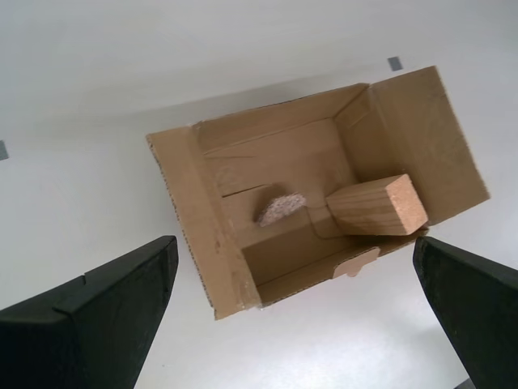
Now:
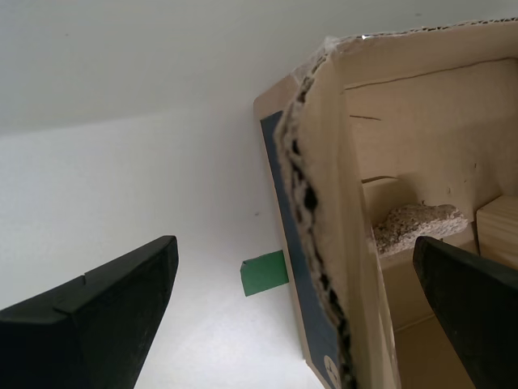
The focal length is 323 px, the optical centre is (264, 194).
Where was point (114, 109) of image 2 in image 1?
[120, 167]
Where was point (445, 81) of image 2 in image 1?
[291, 133]
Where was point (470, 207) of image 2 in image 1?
[322, 196]
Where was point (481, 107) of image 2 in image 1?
[316, 143]
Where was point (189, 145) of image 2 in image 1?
[157, 180]
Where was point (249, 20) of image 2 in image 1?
[181, 120]
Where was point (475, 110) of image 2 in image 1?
[313, 145]
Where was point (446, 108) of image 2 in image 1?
[294, 146]
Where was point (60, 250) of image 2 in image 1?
[96, 236]
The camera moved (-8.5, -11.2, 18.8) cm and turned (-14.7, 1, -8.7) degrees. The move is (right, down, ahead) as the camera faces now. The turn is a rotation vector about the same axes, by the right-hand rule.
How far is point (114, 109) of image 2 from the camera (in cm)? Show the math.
In image 1: (120, 167)
Lens distortion: small
Corrected for the turn = (120, 167) rotated by (14.7, -1, 8.7) degrees = (116, 55)
Shift in y = 55 - 109 = -54 px
Pixels from centre = 55 - 194 = -139 px
Depth = (focal length · move down - pixels from centre · move ahead) / shift = (323 · (-11.2) - (-139) · 18.8) / (-54) = (-3617.6 - (-2613.2)) / (-54) = -1004.4 / (-54) = 18.6 cm
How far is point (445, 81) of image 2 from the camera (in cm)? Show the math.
In image 1: (291, 133)
Lens distortion: small
Corrected for the turn = (291, 133) rotated by (14.7, -1, 8.7) degrees = (304, 46)
Shift in x = 304 - 445 = -141 px
Pixels from centre = 304 - 264 = 40 px
Depth = (focal length · move right - pixels from centre · move ahead) / shift = (323 · (-8.5) - 40 · 18.8) / (-141) = (-2745.5 - 752) / (-141) = -3497.5 / (-141) = 24.8 cm
